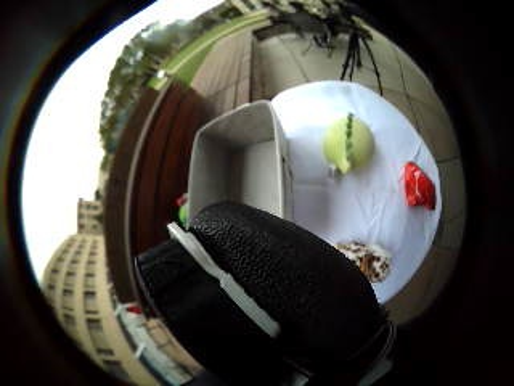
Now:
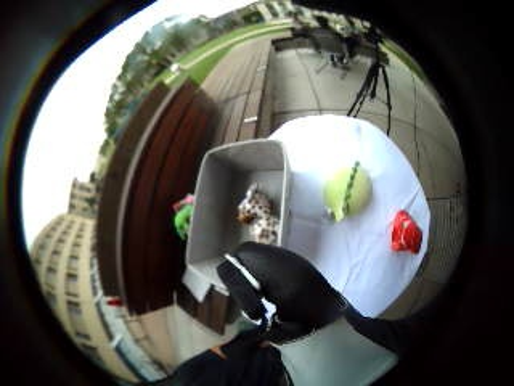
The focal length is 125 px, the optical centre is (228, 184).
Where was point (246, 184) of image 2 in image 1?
[243, 158]
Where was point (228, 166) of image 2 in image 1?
[222, 143]
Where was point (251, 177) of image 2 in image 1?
[247, 151]
